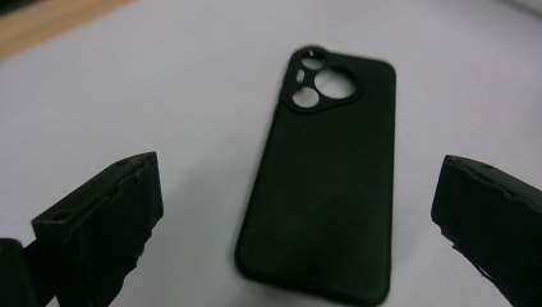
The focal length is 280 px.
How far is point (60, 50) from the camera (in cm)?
21.9
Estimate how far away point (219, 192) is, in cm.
16.2
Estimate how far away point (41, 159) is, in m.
0.172
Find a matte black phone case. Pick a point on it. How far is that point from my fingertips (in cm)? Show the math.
Where the fingertips would meet: at (294, 172), depth ≈ 11.4 cm
Matte black phone case: at (326, 173), depth ≈ 15.8 cm
Ahead = object depth − fingertip depth = 15.8 − 11.4 = 4.4 cm
Right of the fingertips ≈ 2.2 cm
Down from the fingertips ≈ 0.4 cm
Distance = √(ahead² + right² + down²) = √(4.4² + 2.2² + 0.4²) = 4.9 cm
